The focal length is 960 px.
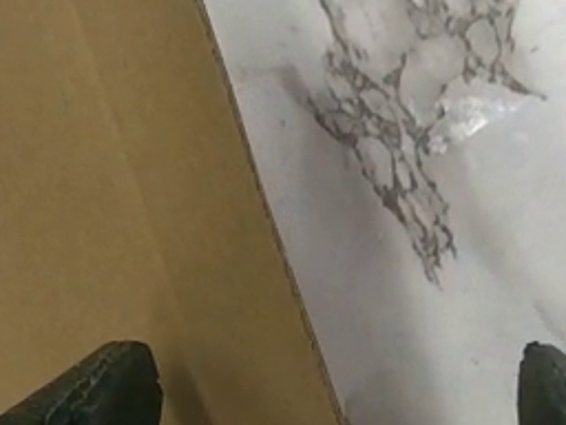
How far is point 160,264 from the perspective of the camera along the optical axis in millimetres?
152

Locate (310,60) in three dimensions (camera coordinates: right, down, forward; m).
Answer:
(0.008, -0.043, 0.273)

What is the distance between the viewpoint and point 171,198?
14.7 centimetres

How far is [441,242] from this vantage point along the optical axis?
0.262m

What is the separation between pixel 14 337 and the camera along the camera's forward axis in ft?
0.597

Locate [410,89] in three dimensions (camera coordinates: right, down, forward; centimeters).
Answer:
(3.6, -3.4, 26.6)

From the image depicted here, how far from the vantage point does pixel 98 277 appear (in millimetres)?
162

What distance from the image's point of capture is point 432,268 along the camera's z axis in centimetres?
26.3

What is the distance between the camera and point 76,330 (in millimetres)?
169

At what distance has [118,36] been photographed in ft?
0.478

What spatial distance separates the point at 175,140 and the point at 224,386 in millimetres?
39

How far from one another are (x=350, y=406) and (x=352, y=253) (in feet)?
0.140

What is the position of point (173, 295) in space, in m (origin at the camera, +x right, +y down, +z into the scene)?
(-0.017, 0.013, 0.152)

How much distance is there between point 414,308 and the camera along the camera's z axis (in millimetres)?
263
